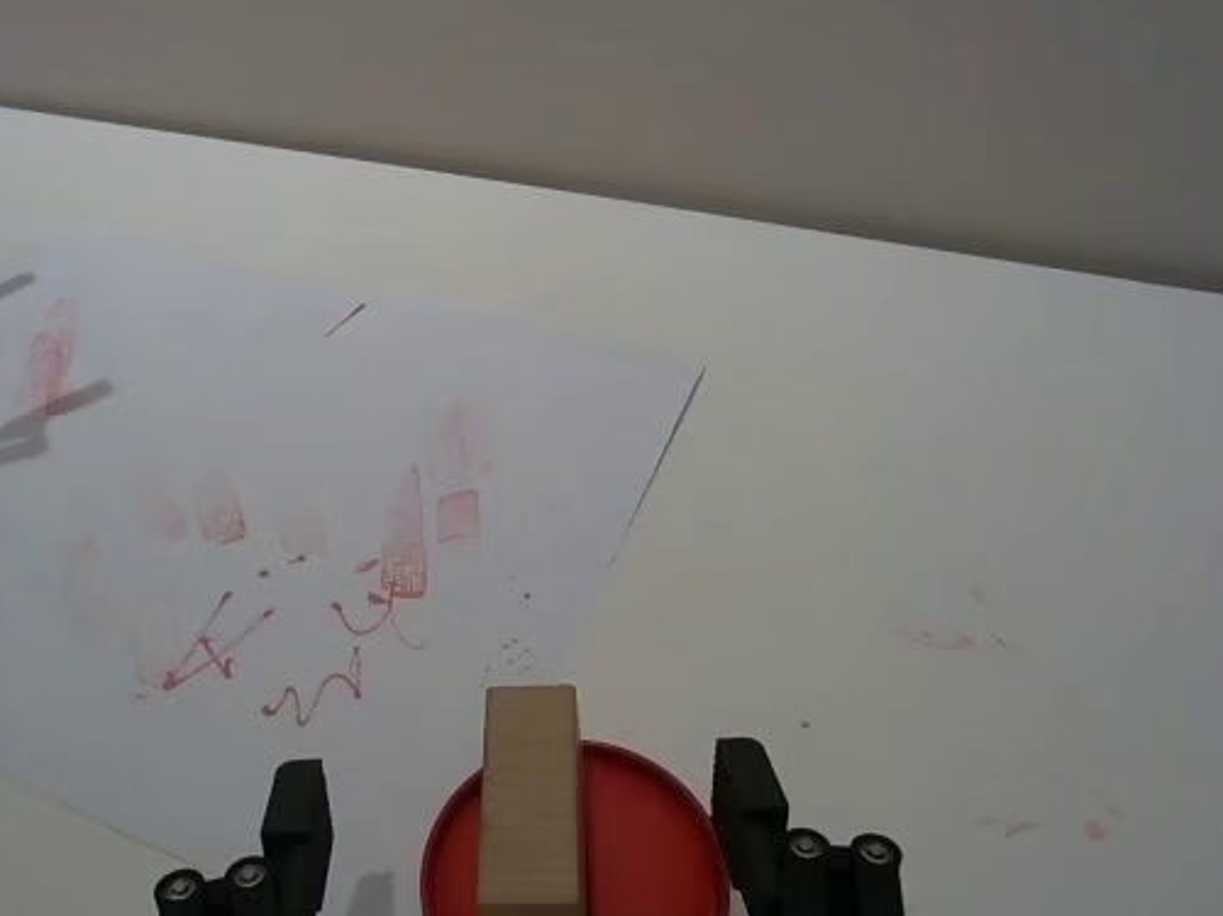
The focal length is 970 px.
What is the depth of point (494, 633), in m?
0.262
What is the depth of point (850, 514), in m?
0.285
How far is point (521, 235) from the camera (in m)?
0.393
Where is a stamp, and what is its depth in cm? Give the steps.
Location: (528, 812)
Opposite edges: (482, 826), (582, 826)
Span in pixels = 582 - 482 = 100 px
Real span ~ 1.8 cm
Depth = focal length * real span / span in pixels = 970 * 1.8 / 100 = 17.5 cm
